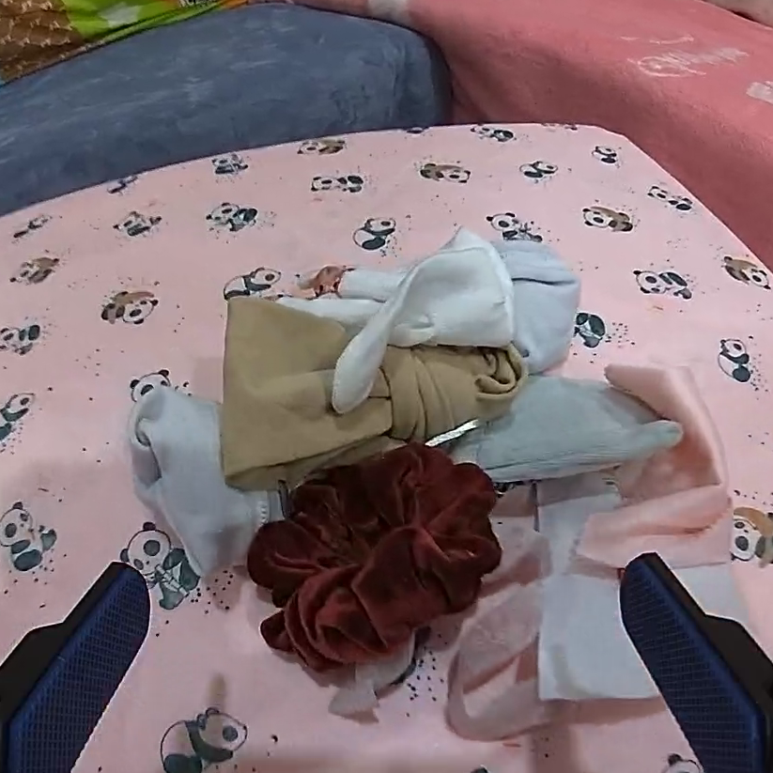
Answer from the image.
The blue cushion at column 250, row 75 is placed, relative to the dark red velvet scrunchie at column 385, row 546, to the left in this shot.
Relative to the tan cloth at column 281, row 431, the blue cushion at column 250, row 75 in camera depth is farther.
Pushing the dark red velvet scrunchie at column 385, row 546 to the blue cushion at column 250, row 75 moves it, in depth from the camera, farther
Considering only the image's vertical axis, the way the dark red velvet scrunchie at column 385, row 546 lies from the blue cushion at column 250, row 75 is down.
In this shot, the vertical image direction of the blue cushion at column 250, row 75 with respect to the tan cloth at column 281, row 431 is up.
